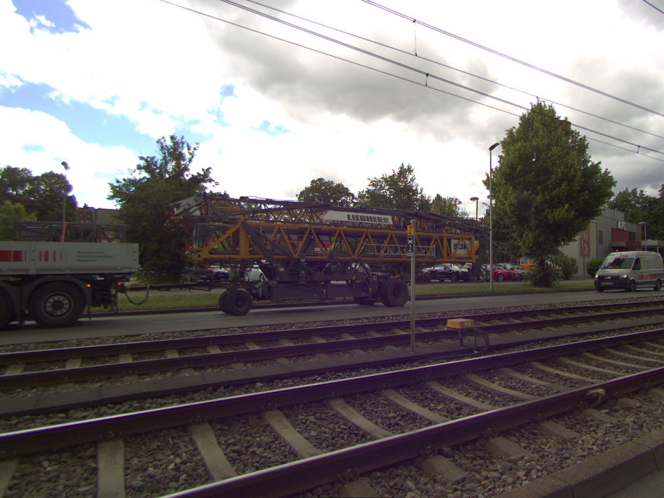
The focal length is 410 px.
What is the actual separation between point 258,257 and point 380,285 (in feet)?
14.7

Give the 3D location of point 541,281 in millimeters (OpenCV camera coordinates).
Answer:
(14173, 2077, 26762)

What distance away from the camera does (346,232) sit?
51.4ft

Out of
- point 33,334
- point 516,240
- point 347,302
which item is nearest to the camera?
point 33,334

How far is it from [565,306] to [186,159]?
59.9 ft

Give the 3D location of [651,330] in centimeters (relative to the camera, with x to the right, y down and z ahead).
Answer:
(636, 157, 776)

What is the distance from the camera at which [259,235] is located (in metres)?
13.3

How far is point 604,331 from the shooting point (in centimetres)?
790

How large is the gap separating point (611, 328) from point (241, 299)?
1012 centimetres

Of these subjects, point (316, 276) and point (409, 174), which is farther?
point (409, 174)

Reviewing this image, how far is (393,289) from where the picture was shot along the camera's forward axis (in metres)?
15.3

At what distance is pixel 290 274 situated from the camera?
46.9 ft

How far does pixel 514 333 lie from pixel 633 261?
75.9 feet

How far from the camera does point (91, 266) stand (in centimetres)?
1041

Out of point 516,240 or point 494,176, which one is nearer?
point 516,240

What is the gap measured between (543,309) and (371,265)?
6.00 metres

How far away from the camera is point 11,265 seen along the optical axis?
9650 millimetres

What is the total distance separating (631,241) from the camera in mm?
51521

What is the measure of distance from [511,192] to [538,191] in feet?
6.22

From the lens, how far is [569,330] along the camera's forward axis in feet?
25.4

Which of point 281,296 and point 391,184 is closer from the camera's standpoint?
point 281,296

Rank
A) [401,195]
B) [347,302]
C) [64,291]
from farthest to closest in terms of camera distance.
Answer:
[401,195]
[347,302]
[64,291]

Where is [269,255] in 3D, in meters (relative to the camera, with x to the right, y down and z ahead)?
(-2.04, 0.20, 13.68)
